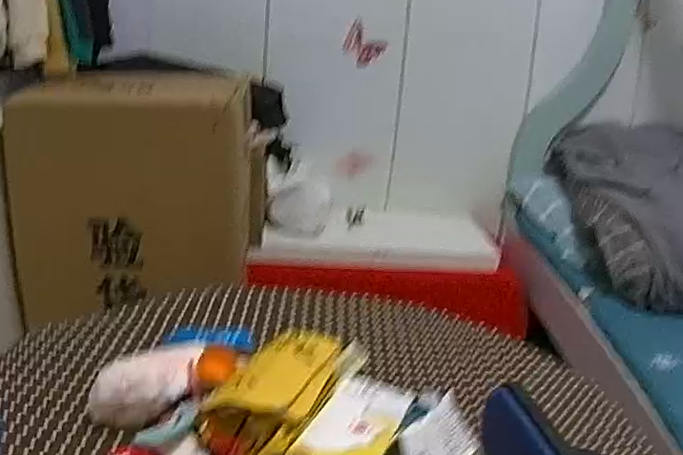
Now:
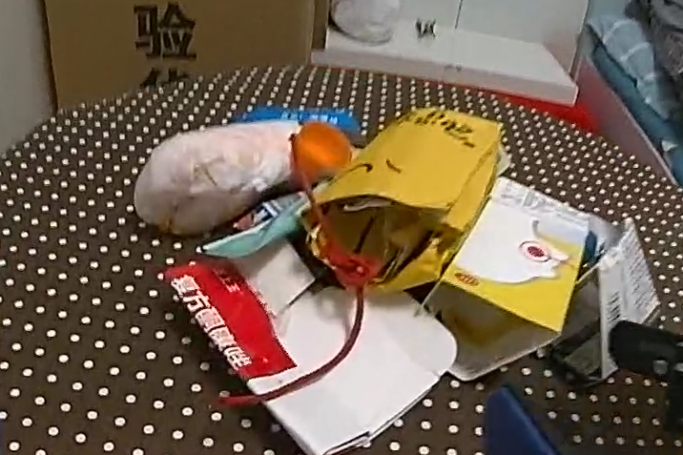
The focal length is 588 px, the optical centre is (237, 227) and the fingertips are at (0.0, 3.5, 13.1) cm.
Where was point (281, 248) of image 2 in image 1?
[186, 437]
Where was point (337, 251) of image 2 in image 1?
[220, 437]
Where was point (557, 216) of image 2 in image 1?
[386, 398]
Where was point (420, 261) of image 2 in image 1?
[273, 442]
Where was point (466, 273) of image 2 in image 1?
[307, 447]
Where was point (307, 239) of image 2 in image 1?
[199, 432]
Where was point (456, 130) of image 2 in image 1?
[302, 352]
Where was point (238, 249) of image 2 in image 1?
[158, 438]
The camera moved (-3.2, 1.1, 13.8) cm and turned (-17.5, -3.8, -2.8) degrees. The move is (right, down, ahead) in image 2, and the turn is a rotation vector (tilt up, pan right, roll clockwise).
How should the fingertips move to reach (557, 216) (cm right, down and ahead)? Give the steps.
In image 1: (386, 398)
Lens distortion: too large to triangulate
Estimated depth ≈ 26.0 cm
Right of the camera ≈ 15.8 cm
Down from the camera ≈ -0.5 cm
From the fingertips = (right, down, depth) − fingertips = (15.8, -0.5, 26.0) − (0.0, 3.5, 13.1) = (15.8, -4.0, 12.9) cm
If I closed now, would that point be between the fingertips? no
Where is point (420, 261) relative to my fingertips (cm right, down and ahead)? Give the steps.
In image 1: (273, 442)
Lens distortion: small
Corrected for the turn = (273, 442) rotated by (17.5, 3.8, 2.8) degrees = (304, 256)
Shift in x = 304 − 420 = -116 px
Pixels from centre = 304 − 237 = 67 px
Depth = (focal length × move right − pixels from centre × move ahead) / shift = (588 × (-3.2) − 67 × 13.8) / (-116) = (-1881.6 − 924.6) / (-116) = -2806.2 / (-116) = 24.2 cm
Right of the camera ≈ 7.8 cm
Down from the camera ≈ 1.5 cm
From the fingertips = (right, down, depth) − fingertips = (7.8, 1.5, 24.2) − (0.0, 3.5, 13.1) = (7.8, -2.0, 11.1) cm
If I closed now, would that point be between the fingertips? no
